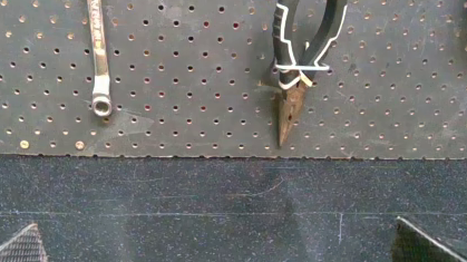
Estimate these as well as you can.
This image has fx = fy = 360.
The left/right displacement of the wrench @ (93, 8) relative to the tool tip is 11 centimeters to the left.
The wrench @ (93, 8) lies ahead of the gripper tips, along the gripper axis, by 22 centimeters.
